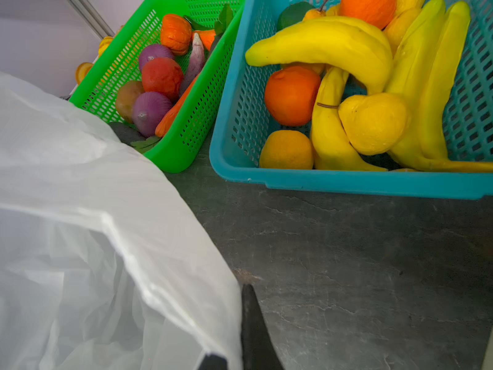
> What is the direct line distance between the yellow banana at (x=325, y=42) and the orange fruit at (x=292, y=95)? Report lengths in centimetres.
6.7
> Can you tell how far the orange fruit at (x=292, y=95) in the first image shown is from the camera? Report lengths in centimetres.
25.3
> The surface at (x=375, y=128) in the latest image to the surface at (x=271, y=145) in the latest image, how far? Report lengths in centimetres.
10.3
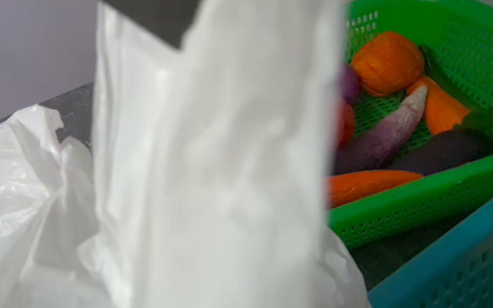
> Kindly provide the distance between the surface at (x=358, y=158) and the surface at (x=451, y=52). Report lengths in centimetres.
18.9
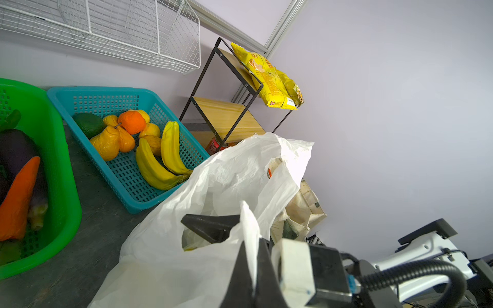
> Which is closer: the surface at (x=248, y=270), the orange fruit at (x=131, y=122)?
surface at (x=248, y=270)
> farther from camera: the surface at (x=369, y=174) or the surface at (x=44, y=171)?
surface at (x=369, y=174)
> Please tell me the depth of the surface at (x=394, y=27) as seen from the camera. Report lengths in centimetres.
58.0
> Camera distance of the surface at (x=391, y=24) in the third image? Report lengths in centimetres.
58.3
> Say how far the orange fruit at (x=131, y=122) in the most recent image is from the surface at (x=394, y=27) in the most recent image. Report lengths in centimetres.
88.7
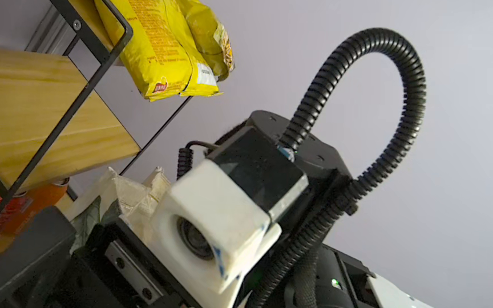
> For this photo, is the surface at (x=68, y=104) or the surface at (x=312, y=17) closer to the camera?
surface at (x=68, y=104)
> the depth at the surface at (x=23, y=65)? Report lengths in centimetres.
51.8
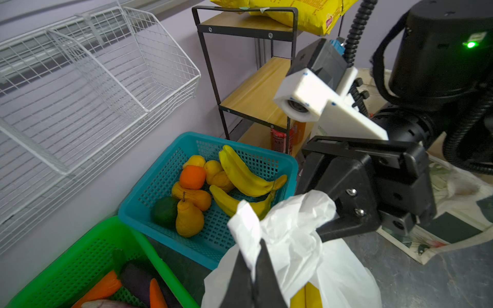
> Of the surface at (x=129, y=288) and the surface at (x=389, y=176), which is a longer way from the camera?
surface at (x=129, y=288)
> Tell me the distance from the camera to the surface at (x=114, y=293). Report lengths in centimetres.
36.0
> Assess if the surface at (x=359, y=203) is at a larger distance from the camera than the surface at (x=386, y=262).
No
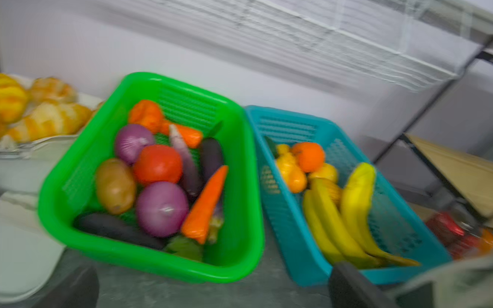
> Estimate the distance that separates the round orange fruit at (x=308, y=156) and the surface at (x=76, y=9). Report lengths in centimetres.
53.4
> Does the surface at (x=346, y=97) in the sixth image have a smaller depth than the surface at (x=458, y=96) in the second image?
No
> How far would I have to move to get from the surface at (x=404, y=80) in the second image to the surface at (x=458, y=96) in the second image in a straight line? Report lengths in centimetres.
5.2
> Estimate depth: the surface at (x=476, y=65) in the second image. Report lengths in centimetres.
50.7
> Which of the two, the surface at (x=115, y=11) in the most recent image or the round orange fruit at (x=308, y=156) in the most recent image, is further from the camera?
round orange fruit at (x=308, y=156) in the most recent image
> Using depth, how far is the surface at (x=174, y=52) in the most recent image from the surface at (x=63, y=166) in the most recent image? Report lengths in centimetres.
31.1
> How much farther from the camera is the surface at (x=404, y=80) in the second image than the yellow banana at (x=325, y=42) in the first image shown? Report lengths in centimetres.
32.3
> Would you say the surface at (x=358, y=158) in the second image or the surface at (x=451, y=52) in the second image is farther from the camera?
surface at (x=451, y=52) in the second image
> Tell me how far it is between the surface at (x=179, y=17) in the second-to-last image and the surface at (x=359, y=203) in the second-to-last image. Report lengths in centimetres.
49.1
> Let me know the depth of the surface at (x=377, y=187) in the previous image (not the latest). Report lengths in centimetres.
13.8
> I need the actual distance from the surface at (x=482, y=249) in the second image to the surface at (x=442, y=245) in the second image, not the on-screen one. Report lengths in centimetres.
2.5
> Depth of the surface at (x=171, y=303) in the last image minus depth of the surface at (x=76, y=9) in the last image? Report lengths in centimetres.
-8.7
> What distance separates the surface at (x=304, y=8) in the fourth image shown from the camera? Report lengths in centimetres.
66.7
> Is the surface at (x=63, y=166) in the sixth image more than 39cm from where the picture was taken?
No
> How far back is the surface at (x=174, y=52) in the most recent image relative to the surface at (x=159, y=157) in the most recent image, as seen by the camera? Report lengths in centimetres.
11.2
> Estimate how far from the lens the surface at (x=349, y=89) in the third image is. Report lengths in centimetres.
67.2
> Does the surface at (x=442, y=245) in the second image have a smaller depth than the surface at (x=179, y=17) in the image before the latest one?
Yes
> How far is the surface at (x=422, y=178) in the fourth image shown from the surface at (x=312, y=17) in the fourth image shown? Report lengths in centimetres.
29.9
